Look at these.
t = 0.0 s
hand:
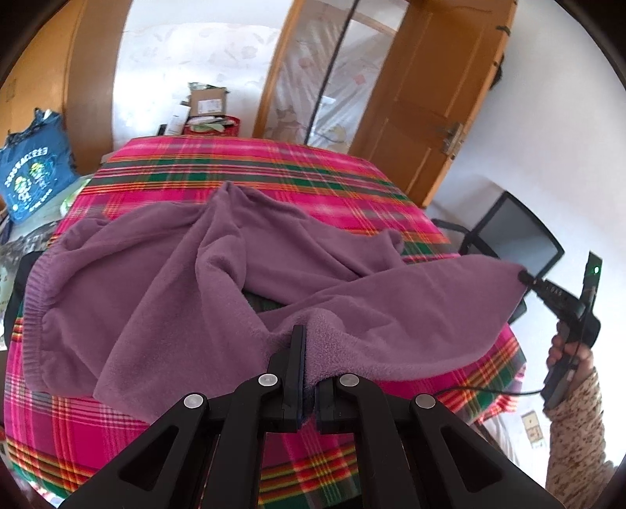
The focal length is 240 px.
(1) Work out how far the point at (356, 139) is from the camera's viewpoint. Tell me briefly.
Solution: The point at (356, 139) is at a depth of 171.6 cm.
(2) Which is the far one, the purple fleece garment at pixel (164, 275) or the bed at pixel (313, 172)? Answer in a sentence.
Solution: Comparing the purple fleece garment at pixel (164, 275) with the bed at pixel (313, 172), the object at greater depth is the bed.
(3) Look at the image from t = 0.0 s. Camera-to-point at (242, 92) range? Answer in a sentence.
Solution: Looking through the camera, the point at (242, 92) is about 107.8 cm away.
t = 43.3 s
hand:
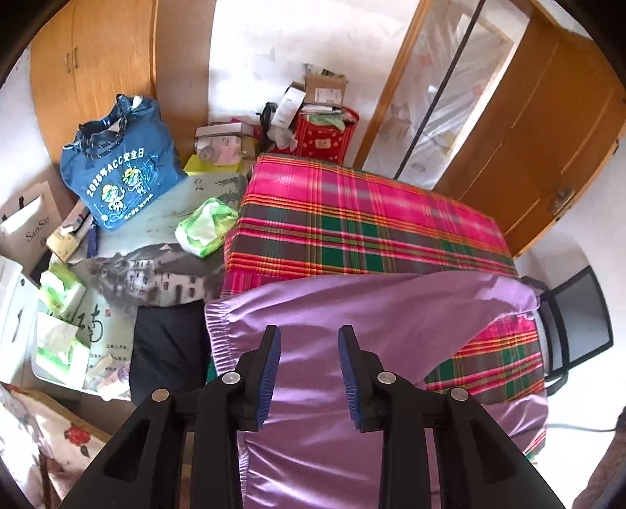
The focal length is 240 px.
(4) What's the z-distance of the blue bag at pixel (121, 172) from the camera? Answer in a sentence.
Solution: The blue bag at pixel (121, 172) is at a depth of 38.9 cm.
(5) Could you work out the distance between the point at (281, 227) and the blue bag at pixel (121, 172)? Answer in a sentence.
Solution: The point at (281, 227) and the blue bag at pixel (121, 172) are 40.5 cm apart.
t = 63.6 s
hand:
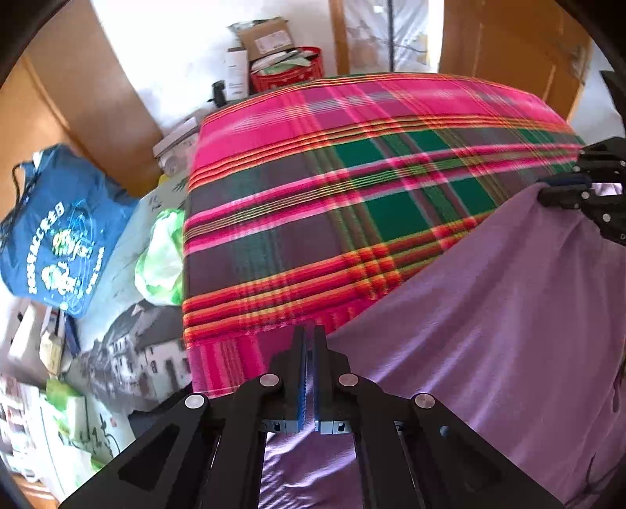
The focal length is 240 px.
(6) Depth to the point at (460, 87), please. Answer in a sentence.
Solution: By my estimate, the point at (460, 87) is 25.2 cm from the camera.
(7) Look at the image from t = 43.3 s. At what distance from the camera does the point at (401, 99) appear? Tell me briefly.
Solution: The depth at the point at (401, 99) is 124.3 cm.
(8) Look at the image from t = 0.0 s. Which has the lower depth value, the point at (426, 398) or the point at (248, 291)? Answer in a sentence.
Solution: In the depth comparison of the point at (426, 398) and the point at (248, 291), the closer one is the point at (426, 398).
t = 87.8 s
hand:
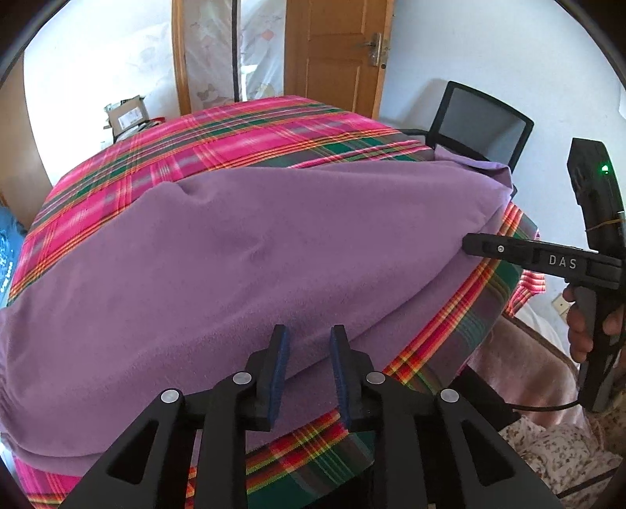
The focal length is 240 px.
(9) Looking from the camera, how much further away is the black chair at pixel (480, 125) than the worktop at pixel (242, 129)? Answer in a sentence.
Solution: The distance from the camera to the black chair at pixel (480, 125) exceeds that to the worktop at pixel (242, 129) by 32.1 cm.
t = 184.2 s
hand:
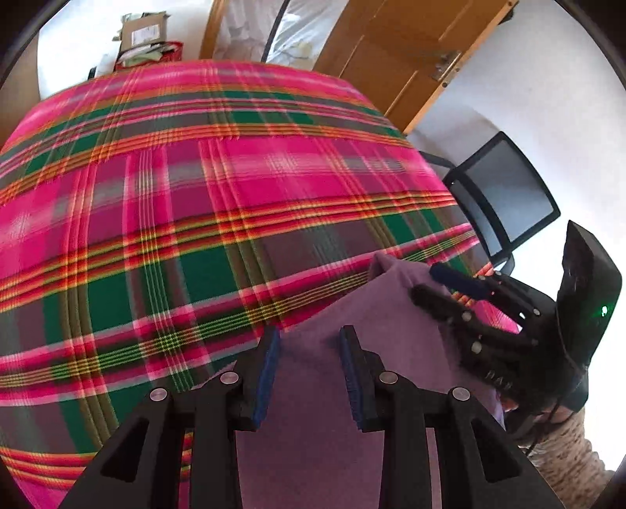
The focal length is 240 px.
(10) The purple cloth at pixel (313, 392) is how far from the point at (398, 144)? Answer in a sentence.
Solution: Measured in 3D, the distance from the point at (398, 144) to the purple cloth at pixel (313, 392) is 41.6 cm.
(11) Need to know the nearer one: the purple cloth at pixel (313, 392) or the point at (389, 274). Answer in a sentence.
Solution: Of the purple cloth at pixel (313, 392) and the point at (389, 274), the camera is closer to the purple cloth at pixel (313, 392).
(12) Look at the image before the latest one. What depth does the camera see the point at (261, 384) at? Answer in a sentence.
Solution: Seen from the camera, the point at (261, 384) lies at a depth of 7.7 cm.
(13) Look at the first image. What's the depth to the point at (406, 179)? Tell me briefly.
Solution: The depth of the point at (406, 179) is 119.6 cm.
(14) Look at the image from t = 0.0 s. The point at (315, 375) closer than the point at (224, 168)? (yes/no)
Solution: yes
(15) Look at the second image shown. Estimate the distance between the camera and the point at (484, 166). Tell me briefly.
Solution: The point at (484, 166) is at a depth of 120.8 cm.
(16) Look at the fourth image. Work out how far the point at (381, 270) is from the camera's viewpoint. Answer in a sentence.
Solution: Along the camera's viewing axis, the point at (381, 270) is 15.6 cm out.
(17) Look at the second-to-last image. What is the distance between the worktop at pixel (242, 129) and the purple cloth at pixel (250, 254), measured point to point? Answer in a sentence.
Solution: The worktop at pixel (242, 129) and the purple cloth at pixel (250, 254) sit about 34.8 cm from each other.
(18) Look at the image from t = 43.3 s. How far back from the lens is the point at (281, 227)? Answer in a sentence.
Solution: By my estimate, the point at (281, 227) is 41.7 cm from the camera.
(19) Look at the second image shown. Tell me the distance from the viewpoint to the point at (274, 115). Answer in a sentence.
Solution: Seen from the camera, the point at (274, 115) lies at a depth of 104.9 cm.
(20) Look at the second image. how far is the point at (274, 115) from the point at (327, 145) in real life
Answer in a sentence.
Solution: In the real scene, the point at (327, 145) and the point at (274, 115) are separated by 31.9 cm, point to point.
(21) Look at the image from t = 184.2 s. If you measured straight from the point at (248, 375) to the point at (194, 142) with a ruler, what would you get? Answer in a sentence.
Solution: A string stretched from the point at (248, 375) to the point at (194, 142) would measure 23.1 cm.
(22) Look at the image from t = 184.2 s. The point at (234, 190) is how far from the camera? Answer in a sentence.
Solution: The image puts the point at (234, 190) at a depth of 19.4 cm.
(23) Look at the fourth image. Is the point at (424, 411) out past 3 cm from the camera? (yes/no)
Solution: yes
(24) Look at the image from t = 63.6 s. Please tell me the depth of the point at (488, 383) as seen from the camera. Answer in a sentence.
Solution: The camera is separated from the point at (488, 383) by 10.3 cm.
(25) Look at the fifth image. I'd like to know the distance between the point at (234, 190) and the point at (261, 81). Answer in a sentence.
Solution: The distance of the point at (234, 190) from the point at (261, 81) is about 28.8 cm.
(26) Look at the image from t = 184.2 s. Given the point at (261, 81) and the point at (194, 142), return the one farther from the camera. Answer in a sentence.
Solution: Of the pair the point at (261, 81) and the point at (194, 142), the one farther out is the point at (261, 81).
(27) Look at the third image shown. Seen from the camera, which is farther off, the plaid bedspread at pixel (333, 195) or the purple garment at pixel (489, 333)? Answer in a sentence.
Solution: Given the plaid bedspread at pixel (333, 195) and the purple garment at pixel (489, 333), the farther one from the lens is the plaid bedspread.
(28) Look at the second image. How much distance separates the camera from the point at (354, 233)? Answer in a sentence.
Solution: The image puts the point at (354, 233) at a depth of 44.7 cm.
